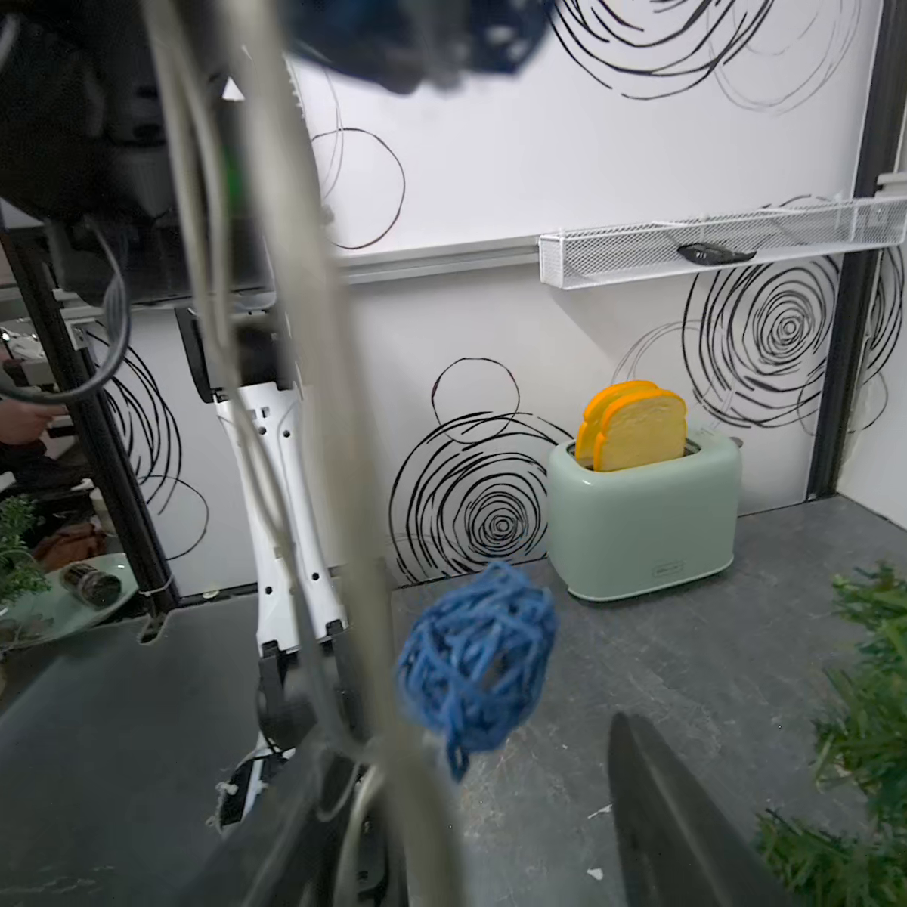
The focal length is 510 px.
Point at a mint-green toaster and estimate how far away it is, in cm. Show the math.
Position in the image: (642, 527)
Edges: (548, 526), (737, 506)
Size in pixels = √((737 - 548)² + (526 - 506)²) = 190 px
Actual size ≈ 22.3 cm
Depth = focal length × actual size / size in pixels = 510 × 22.3 / 190 = 59.9 cm
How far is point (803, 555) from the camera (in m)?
0.67
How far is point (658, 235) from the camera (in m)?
0.62
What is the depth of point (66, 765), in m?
0.49
